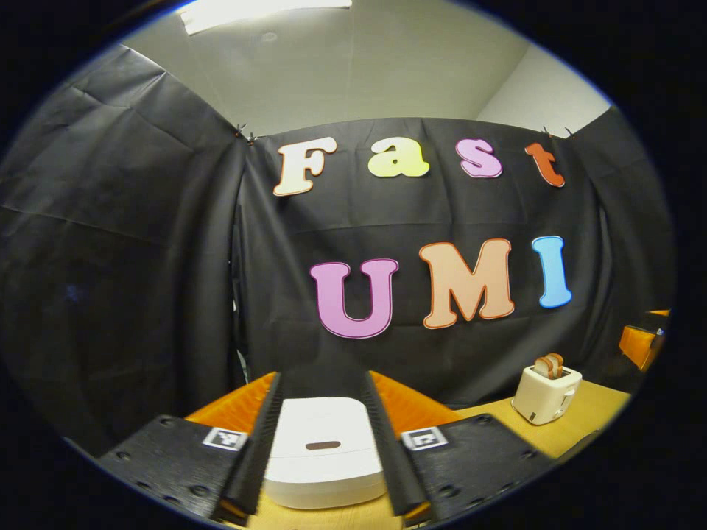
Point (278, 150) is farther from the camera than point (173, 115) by 19.1 inches.
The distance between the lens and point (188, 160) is 22.6 inches.
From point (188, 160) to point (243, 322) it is 27.0 inches.
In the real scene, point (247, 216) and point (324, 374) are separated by 29.4 inches, point to point.
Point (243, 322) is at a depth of 29.7 inches.
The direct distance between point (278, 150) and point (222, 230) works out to 20.5 inches.
